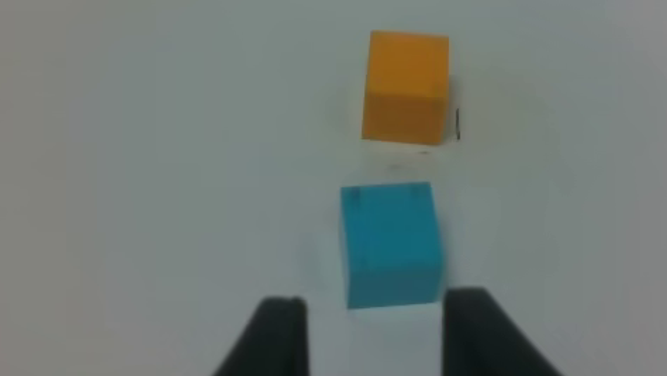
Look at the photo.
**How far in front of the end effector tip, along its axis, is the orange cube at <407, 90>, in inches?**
That'd be 11 inches.

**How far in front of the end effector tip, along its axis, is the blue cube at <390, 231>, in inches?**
That'd be 8 inches.

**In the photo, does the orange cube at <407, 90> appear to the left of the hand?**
no

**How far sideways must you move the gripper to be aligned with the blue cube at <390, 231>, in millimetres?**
Roughly 26 millimetres right.

